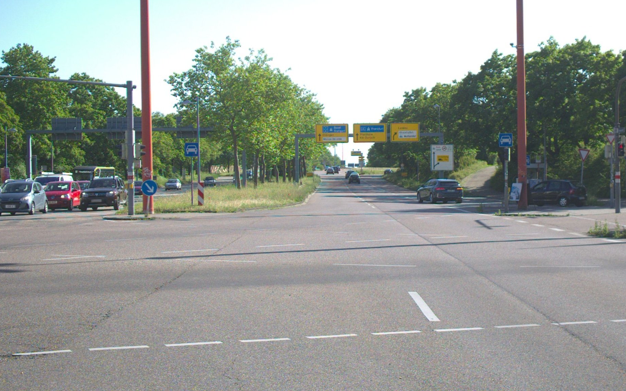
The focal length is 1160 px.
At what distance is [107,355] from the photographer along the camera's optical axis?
10316mm

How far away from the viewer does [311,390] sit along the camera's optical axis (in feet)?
28.4

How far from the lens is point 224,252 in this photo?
23443 millimetres

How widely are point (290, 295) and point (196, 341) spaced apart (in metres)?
4.12

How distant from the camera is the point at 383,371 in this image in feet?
31.2

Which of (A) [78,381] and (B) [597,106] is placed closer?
(A) [78,381]

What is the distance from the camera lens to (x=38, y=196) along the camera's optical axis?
51008mm

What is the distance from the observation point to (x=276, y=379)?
9.11 m

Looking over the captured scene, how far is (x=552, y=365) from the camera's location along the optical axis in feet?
32.4

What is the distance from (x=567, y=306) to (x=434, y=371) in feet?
16.7

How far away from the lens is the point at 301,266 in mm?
19784

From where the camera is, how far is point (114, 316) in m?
12.9

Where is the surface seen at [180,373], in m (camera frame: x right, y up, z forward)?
(-1.08, -1.44, 9.45)

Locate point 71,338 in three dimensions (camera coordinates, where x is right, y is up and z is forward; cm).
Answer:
(-237, -139, 1138)

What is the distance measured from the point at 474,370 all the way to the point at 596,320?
3801mm

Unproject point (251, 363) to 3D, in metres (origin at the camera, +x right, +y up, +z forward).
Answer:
(-0.52, -1.42, 9.87)

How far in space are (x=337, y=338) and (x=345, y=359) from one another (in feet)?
4.35

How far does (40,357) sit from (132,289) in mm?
5750

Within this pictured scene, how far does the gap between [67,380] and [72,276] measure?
30.1 ft

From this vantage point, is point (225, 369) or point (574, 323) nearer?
point (225, 369)

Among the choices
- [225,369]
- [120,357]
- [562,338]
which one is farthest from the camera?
[562,338]

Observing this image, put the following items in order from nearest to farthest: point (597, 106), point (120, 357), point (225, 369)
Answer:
1. point (225, 369)
2. point (120, 357)
3. point (597, 106)
